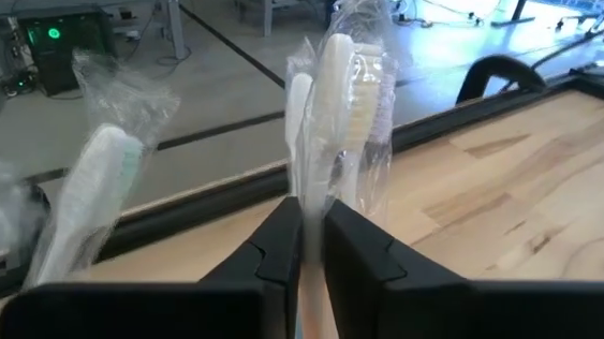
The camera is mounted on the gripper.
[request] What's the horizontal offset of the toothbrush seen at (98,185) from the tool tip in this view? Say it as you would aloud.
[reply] Fifty-six millimetres to the left.
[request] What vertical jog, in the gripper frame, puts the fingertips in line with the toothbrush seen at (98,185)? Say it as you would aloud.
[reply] Seventeen millimetres up.
